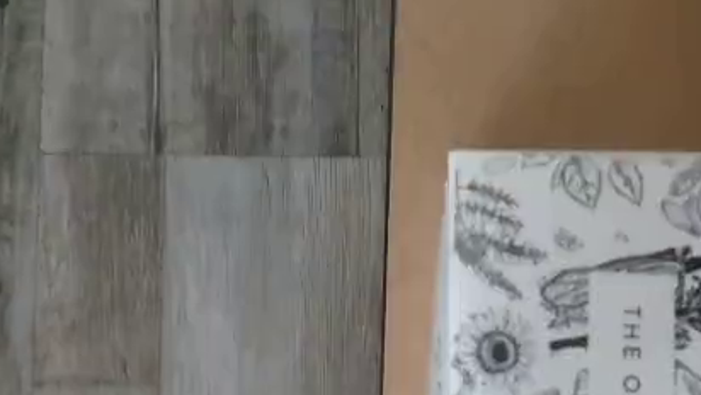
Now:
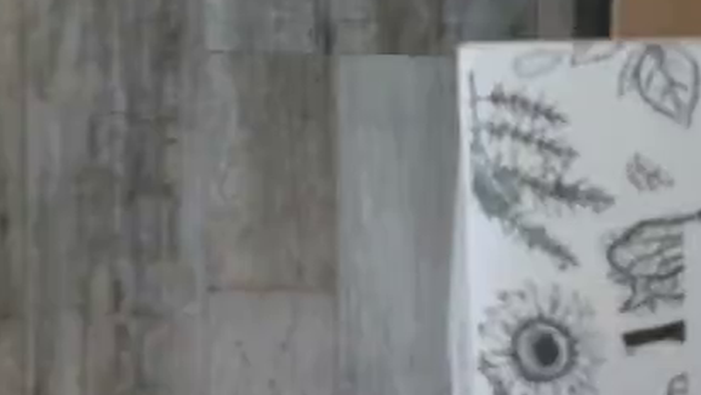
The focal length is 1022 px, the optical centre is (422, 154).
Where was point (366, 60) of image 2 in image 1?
[195, 160]
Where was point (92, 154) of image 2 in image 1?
out of view
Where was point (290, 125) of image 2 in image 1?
[119, 222]
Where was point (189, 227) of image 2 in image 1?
[19, 321]
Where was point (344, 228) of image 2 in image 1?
[169, 323]
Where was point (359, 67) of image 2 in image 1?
[188, 166]
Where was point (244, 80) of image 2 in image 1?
[77, 179]
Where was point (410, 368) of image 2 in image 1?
out of view
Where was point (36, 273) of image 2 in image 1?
out of view
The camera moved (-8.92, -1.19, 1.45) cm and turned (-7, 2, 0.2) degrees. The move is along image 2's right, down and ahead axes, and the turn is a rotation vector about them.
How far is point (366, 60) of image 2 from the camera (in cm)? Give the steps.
Same point in image 1: (195, 160)
Lens distortion: small
With the camera's turn undone = (195, 160) rotated by (7, -2, -0.2) degrees = (155, 35)
Shift in x = 155 − 366 = -211 px
Pixels from centre = 155 − 422 = -267 px
Depth = (focal length × move right − pixels from centre × move ahead) / shift = (1022 × (-8.92) − (-267) × 1.45) / (-211) = (-9116.24 − (-387.15)) / (-211) = -8729.09 / (-211) = 41.4 cm
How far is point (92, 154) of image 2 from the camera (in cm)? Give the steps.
Same point in image 1: out of view, so can't triangulate
Depth ≈ 41.6 cm
